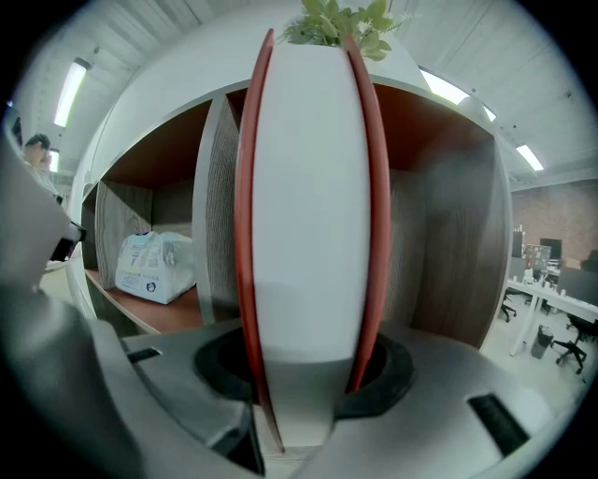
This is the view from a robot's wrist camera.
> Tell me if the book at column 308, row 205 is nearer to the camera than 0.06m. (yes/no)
yes
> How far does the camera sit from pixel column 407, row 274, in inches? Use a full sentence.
The estimated depth of pixel column 407, row 274 from the camera is 7.3in.
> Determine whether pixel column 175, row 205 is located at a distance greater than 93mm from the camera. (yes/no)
yes
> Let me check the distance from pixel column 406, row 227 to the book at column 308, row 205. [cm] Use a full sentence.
distance from pixel column 406, row 227 to the book at column 308, row 205 is roughly 20.6cm
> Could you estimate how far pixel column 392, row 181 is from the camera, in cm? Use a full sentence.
From the lens, pixel column 392, row 181 is about 17.9cm away.
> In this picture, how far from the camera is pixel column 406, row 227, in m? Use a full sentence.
The camera sees pixel column 406, row 227 at a depth of 0.181m.
